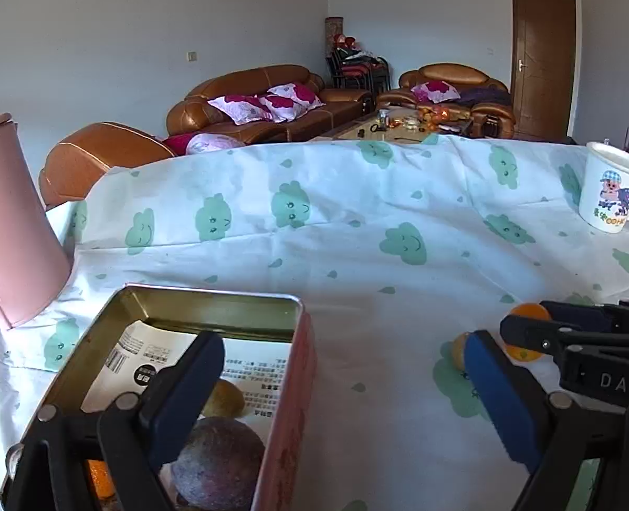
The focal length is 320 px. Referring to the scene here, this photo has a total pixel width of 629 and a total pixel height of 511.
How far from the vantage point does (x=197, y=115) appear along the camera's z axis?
221.2 cm

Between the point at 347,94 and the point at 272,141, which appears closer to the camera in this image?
the point at 272,141

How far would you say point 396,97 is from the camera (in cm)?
310.7

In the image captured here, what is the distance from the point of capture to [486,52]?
3044mm

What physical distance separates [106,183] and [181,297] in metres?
0.273

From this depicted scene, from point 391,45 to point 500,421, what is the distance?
4641mm

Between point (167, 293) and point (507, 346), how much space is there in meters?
0.228

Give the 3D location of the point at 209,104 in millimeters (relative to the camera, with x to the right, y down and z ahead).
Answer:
(-857, -1189, 2265)

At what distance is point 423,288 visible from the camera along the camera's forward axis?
0.817 feet

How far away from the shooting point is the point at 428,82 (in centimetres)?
311.2

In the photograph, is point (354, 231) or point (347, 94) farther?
point (347, 94)

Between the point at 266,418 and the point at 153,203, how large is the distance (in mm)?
297

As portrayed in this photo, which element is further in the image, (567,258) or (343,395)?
(567,258)

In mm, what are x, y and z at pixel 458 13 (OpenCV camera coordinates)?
(1758, -3091, 2927)

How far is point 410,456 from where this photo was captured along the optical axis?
0.142 metres

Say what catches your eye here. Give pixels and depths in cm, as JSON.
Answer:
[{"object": "pink tin", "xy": [283, 411], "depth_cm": 13.1}, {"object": "purple fruit", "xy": [220, 461], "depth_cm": 11.1}, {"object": "table", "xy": [377, 254], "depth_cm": 29.3}]

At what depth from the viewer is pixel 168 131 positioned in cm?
231.9

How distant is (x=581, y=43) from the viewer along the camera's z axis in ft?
7.479
